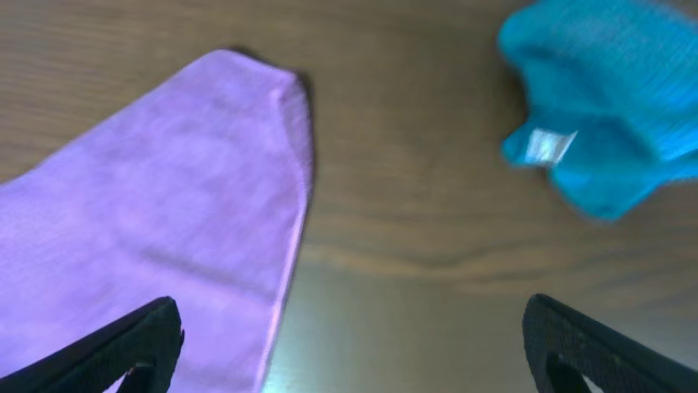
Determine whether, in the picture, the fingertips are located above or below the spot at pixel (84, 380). above
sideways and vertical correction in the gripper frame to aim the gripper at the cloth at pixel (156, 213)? left 14.5 centimetres; down 5.2 centimetres
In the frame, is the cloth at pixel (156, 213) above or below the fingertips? above
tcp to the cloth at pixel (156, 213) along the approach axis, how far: 16.4 centimetres
